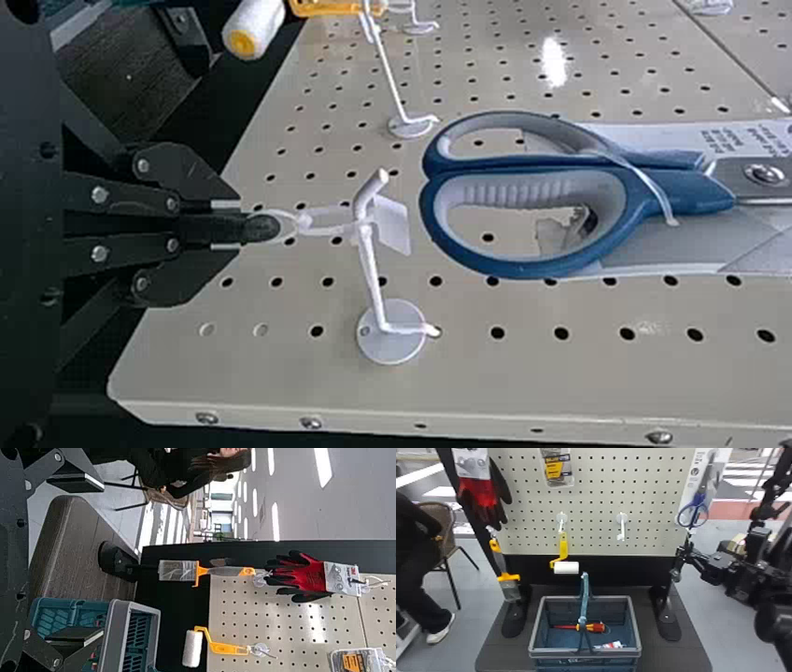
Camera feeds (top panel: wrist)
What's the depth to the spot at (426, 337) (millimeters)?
191
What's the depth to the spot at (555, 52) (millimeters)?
363
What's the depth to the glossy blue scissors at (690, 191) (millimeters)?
113
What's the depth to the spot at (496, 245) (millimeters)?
223
